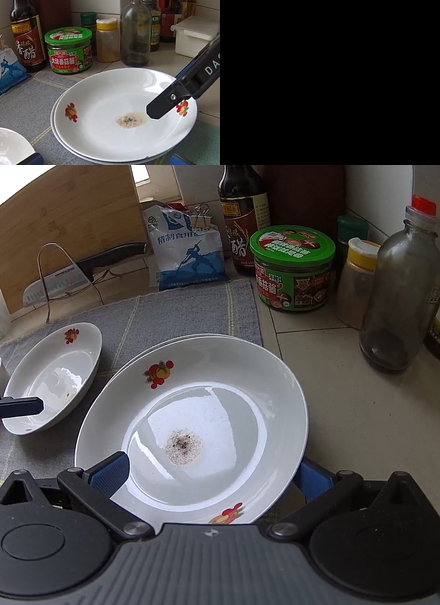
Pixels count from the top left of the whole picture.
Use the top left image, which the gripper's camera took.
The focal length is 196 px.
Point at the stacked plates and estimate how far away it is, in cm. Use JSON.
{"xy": [124, 121], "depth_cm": 26.6}
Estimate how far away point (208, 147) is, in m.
0.230
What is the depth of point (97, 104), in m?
0.296
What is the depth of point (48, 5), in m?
0.398
